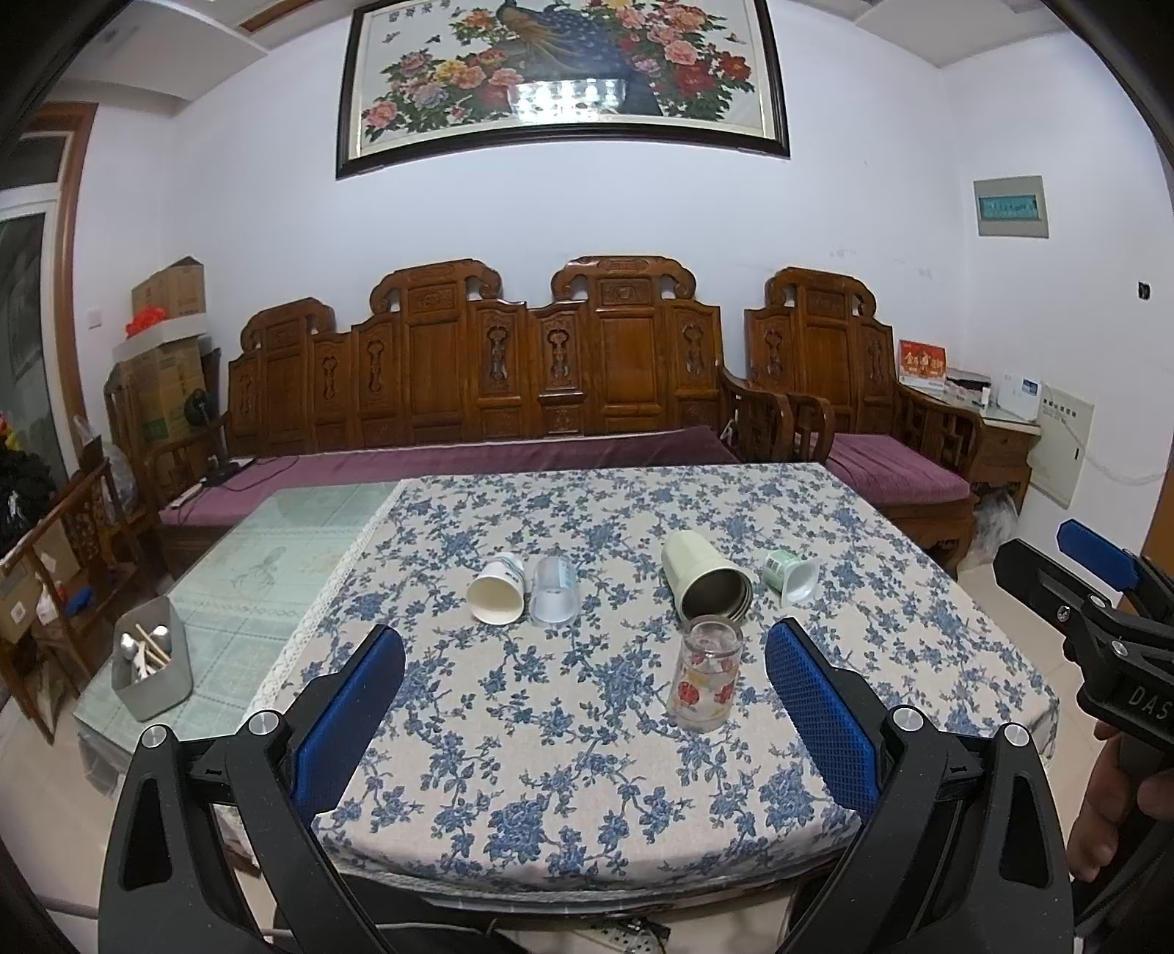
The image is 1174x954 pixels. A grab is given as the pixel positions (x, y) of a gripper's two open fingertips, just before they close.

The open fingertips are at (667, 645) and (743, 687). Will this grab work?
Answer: Yes

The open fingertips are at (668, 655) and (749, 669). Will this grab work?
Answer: Yes

